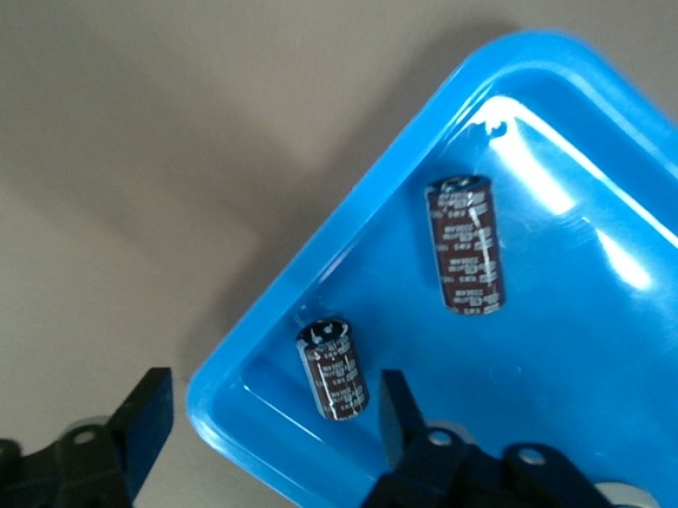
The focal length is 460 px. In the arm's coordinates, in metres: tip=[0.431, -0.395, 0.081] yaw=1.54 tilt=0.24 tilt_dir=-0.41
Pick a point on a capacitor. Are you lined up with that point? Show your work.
Capacitor: at (327, 351)
Spot straight below the gripper: (294, 314)
Offset right in the image: about 0.016 m
Offset up in the image: about -0.020 m
Image right, in the arm's axes = (cos(yaw), sin(yaw)) = (cos(1.54), sin(1.54)) = (0.031, 1.000)
Image up, in the arm's axes = (-sin(yaw), cos(yaw)) = (-1.000, 0.031)
Move = offset right * image right + offset up * image up = 0.016 * (0.031, 1.000) + (-0.020) * (-1.000, 0.031) = (0.020, 0.015) m
New position = tip + move = (0.431, -0.395) + (0.020, 0.015) = (0.451, -0.380) m
Length of the move = sqrt(0.020^2 + 0.015^2) = 0.025 m
Lined up (within 0.02 m)? 0.025 >= 0.02, so no
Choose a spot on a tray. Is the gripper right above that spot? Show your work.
Tray: at (568, 369)
Spot straight below the gripper: (294, 314)
Offset right in the image: about 0.145 m
Offset up in the image: about -0.042 m
Image right, in the arm's axes = (cos(yaw), sin(yaw)) = (cos(1.54), sin(1.54)) = (0.031, 1.000)
Image up, in the arm's axes = (-sin(yaw), cos(yaw)) = (-1.000, 0.031)
Move = offset right * image right + offset up * image up = 0.145 * (0.031, 1.000) + (-0.042) * (-1.000, 0.031) = (0.046, 0.144) m
New position = tip + move = (0.431, -0.395) + (0.046, 0.144) = (0.477, -0.251) m
Length of the move = sqrt(0.046^2 + 0.144^2) = 0.151 m
Lined up (within 0.02 m)? 0.151 >= 0.02, so no
